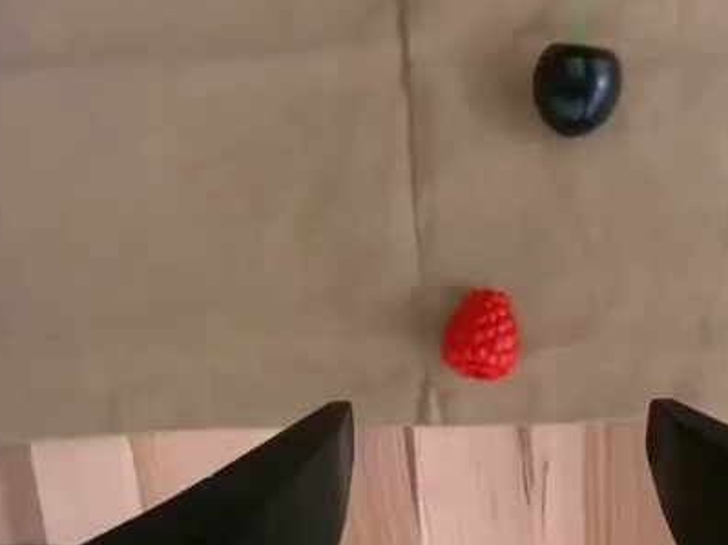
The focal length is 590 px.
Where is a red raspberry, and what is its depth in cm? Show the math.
Location: (480, 336)
Endpoints: (480, 288), (480, 380)
Size in pixels = 380 − 288 = 92 px
Real size ≈ 2.8 cm
Distance from the camera = focal length × real size / size in pixels = 590 × 2.8 / 92 = 18.0 cm
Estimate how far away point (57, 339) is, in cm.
19.3
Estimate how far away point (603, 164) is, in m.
0.182
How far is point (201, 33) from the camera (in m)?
0.177
